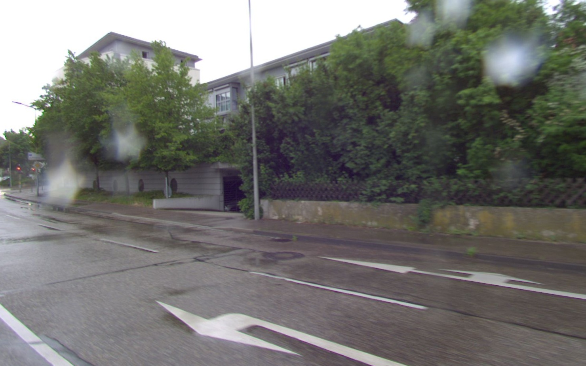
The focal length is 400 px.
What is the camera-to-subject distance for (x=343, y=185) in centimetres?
1342

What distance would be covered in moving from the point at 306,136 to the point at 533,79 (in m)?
6.30

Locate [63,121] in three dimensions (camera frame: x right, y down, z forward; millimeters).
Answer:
(-14575, -3829, 24895)

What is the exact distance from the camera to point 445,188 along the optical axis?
31.5 feet

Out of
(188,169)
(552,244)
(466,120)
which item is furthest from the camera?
(188,169)

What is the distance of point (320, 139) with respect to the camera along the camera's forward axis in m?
11.9

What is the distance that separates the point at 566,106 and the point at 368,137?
463 cm

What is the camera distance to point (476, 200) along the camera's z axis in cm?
923

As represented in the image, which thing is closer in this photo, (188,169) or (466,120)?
(466,120)

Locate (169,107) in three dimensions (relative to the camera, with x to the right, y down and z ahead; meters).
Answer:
(-6.22, -3.68, 19.76)

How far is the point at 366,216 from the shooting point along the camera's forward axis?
433 inches

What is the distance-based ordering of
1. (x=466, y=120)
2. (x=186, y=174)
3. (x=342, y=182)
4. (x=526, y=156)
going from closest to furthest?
(x=526, y=156), (x=466, y=120), (x=342, y=182), (x=186, y=174)

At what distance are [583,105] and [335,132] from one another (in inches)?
231

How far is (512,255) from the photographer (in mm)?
8673

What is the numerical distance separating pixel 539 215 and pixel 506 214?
2.08 ft

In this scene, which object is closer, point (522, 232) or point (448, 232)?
point (522, 232)

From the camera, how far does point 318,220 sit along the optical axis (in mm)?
12084

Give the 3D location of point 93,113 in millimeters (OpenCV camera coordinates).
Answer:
(-12253, -4146, 24076)

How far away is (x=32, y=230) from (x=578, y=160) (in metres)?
15.1

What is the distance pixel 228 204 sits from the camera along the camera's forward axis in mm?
23355

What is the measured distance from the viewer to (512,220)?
8.65m

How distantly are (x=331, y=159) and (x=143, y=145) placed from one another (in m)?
12.0
